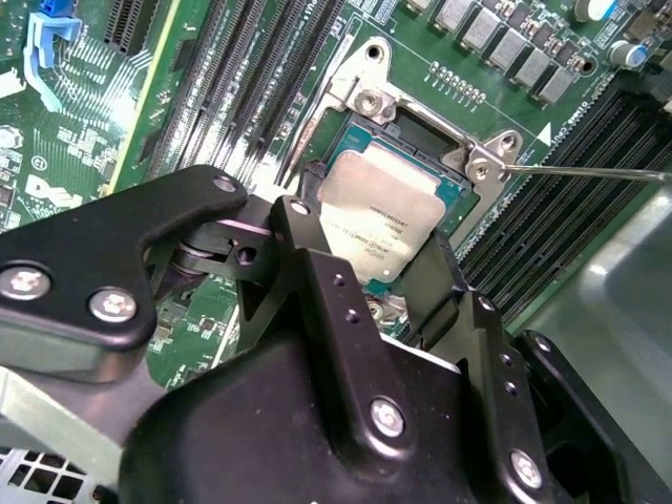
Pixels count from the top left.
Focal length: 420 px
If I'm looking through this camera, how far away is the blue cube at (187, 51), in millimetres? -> blue cube not found
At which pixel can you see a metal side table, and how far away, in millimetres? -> metal side table not found
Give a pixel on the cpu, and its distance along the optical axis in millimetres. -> (378, 205), 145 millimetres
